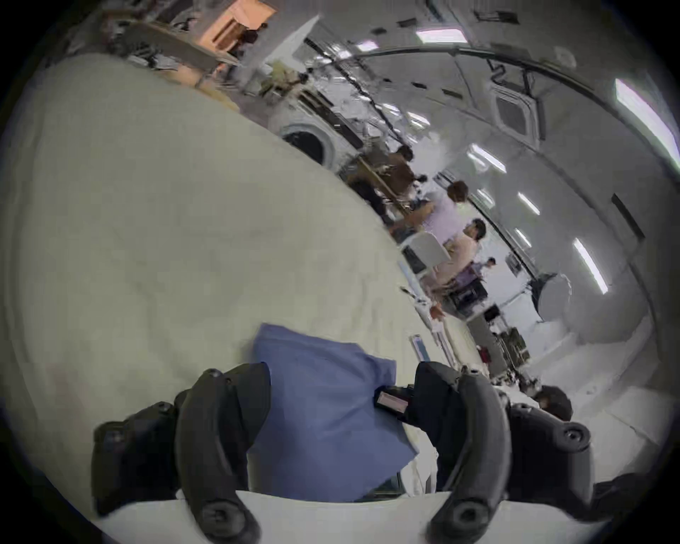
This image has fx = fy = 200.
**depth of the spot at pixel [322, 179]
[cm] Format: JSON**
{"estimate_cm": 79.9}

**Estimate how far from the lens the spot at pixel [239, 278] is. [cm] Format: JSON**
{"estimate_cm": 21.5}

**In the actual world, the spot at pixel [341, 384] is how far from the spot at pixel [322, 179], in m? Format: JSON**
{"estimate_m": 0.789}

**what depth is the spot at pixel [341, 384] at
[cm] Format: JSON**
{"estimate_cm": 22.7}

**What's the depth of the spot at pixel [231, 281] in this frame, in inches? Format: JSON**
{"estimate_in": 8.0}

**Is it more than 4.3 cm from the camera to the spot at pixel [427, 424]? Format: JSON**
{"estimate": true}

